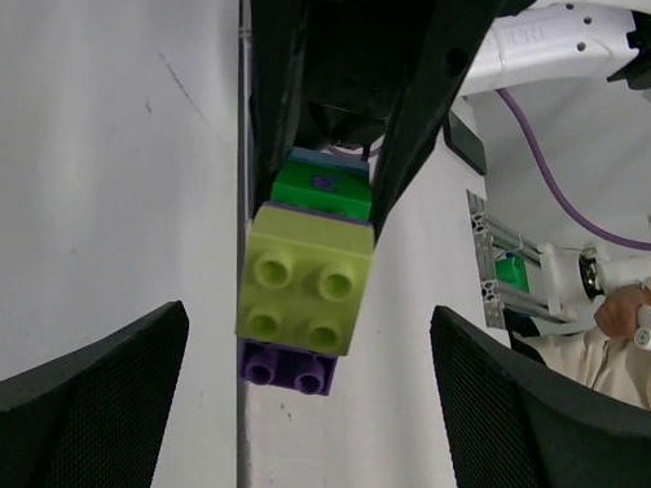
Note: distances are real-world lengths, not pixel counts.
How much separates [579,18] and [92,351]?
0.436m

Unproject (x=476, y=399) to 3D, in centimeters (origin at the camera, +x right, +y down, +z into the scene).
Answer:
(3.2, 3.3, 10.6)

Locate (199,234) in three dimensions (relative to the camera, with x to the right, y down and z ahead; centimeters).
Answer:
(-10.2, -0.7, 41.1)

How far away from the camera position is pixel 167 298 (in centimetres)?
37.2

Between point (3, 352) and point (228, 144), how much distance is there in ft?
0.836

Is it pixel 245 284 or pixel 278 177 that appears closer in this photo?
pixel 245 284

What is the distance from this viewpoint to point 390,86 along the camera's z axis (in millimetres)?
202

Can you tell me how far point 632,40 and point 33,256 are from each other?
46.7cm

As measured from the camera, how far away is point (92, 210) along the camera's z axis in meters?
0.346

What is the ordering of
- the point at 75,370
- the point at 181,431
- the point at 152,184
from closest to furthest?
the point at 75,370
the point at 181,431
the point at 152,184

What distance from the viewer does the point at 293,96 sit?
16.8 cm

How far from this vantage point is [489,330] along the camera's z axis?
0.822 meters

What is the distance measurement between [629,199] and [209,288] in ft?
6.079

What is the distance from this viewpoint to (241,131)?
1.575 ft

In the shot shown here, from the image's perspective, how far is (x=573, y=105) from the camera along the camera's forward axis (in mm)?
1289

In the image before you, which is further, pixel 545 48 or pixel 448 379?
pixel 545 48

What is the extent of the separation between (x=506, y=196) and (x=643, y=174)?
42.6 cm

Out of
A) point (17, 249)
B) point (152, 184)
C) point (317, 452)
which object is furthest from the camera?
point (317, 452)

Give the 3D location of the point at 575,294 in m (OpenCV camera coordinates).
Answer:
(0.516, 0.105, 1.038)

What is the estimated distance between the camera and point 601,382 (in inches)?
38.36

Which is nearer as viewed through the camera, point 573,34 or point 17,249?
point 17,249

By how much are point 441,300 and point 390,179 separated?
1.903ft

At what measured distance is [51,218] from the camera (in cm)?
32.2
